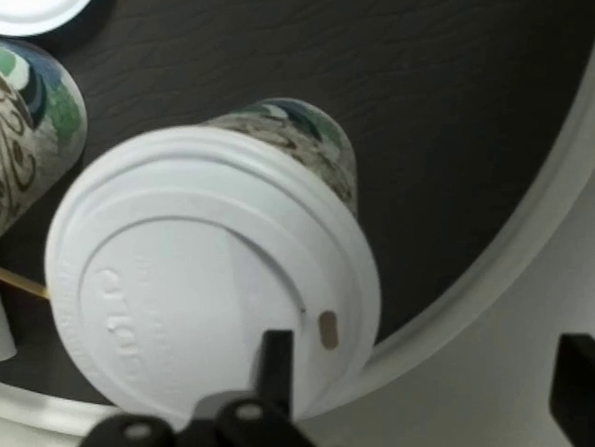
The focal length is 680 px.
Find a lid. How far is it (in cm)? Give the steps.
Pixel: (190, 268)
Edges: (47, 285), (375, 262)
Apparent size = √((375 − 47)² + (285 − 262)²) = 329 px
Actual size ≈ 8.6 cm
Distance from the camera = focal length × actual size / apparent size = 680 × 8.6 / 329 = 17.8 cm
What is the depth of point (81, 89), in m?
0.281
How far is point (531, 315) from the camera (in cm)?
30.8
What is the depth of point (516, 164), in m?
0.267
